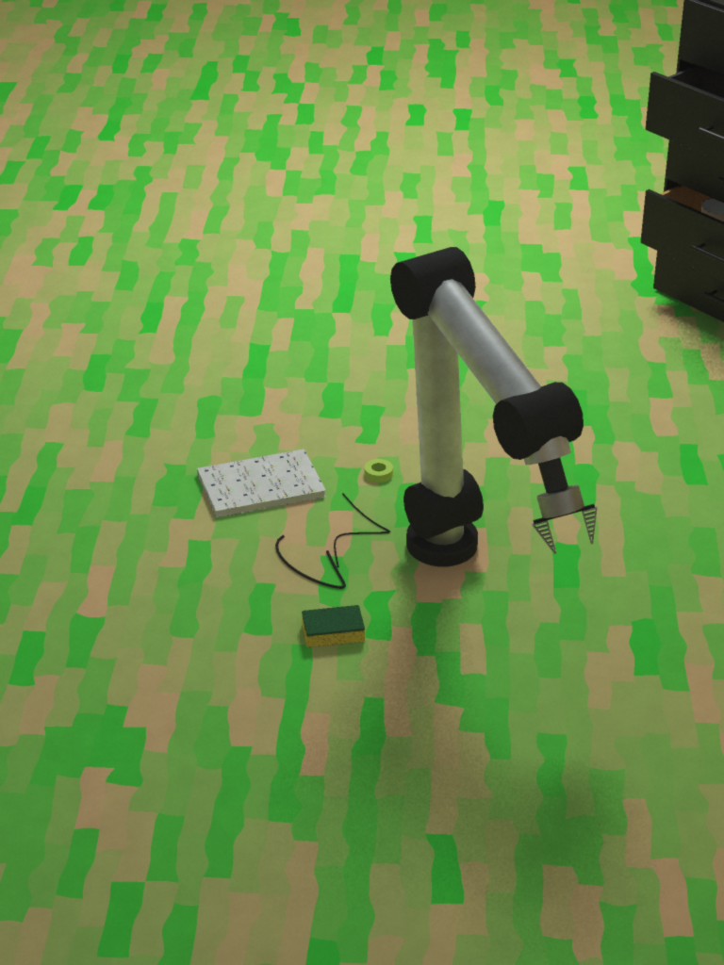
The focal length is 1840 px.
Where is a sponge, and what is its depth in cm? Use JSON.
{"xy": [333, 626], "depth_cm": 345.3}
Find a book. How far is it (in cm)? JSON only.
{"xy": [260, 482], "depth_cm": 385.8}
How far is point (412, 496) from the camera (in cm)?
362.4
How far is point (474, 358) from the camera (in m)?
3.296
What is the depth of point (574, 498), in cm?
323.0
